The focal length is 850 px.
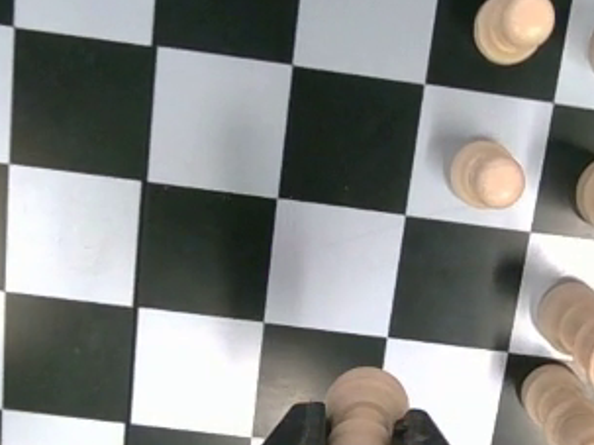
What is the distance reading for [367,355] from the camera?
216 mm

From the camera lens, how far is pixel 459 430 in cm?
21.7

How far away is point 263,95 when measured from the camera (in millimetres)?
207

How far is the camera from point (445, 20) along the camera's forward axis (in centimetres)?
20.3

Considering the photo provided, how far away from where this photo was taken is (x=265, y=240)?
0.21 meters

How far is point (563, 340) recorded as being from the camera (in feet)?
0.64

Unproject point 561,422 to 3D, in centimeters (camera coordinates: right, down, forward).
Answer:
(6.1, 4.6, 18.7)

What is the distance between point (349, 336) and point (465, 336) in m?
0.03

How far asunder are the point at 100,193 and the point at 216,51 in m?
0.04

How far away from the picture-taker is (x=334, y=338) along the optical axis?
21.5cm

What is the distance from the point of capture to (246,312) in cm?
21.5

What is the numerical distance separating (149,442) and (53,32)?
10.3cm

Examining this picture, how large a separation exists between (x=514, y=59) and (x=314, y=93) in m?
0.05

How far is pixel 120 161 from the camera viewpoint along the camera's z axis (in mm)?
211

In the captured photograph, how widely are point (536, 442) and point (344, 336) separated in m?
0.06

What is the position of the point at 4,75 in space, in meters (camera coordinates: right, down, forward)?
(-0.067, -0.034, 0.210)

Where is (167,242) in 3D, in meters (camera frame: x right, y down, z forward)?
(-0.031, 0.005, 0.213)

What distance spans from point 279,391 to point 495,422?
0.189ft
